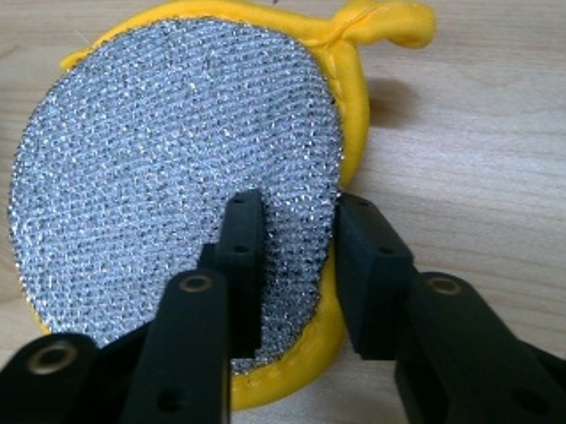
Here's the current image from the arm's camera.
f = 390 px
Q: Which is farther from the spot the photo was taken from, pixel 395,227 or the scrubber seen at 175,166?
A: Pixel 395,227.
